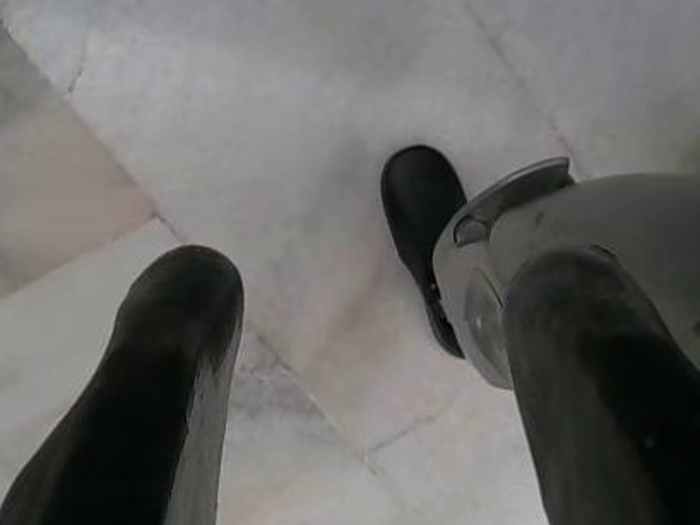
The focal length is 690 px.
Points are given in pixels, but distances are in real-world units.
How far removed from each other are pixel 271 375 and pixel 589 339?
21.98 inches

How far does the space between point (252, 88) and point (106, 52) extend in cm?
12.5

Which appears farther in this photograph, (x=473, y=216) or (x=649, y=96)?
(x=649, y=96)

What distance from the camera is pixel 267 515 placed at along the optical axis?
2.121ft

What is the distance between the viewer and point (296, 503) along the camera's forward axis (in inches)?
25.35

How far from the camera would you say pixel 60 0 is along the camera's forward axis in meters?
0.56

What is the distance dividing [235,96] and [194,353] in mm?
527

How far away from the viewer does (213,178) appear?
585 mm

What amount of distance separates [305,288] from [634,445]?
54.2 cm

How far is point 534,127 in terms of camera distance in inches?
23.07

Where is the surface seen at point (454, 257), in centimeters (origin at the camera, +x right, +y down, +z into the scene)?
(4.8, -0.2, 32.3)

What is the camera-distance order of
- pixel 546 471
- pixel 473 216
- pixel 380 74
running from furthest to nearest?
pixel 380 74 → pixel 473 216 → pixel 546 471

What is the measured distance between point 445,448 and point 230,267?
1.873 ft

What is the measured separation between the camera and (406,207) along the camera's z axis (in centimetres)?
57.9

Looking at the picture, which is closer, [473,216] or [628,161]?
[473,216]

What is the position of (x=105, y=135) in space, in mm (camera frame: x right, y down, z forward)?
(-209, -108, 577)

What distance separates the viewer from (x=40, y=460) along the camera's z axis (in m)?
0.06

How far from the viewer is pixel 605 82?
0.58 m

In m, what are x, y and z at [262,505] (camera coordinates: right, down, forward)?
(-0.083, 0.231, 0.645)

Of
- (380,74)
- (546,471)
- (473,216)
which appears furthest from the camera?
(380,74)

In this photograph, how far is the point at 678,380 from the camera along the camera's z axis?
7.1cm

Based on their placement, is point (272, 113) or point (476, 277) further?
point (272, 113)

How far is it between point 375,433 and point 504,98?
1.041 ft
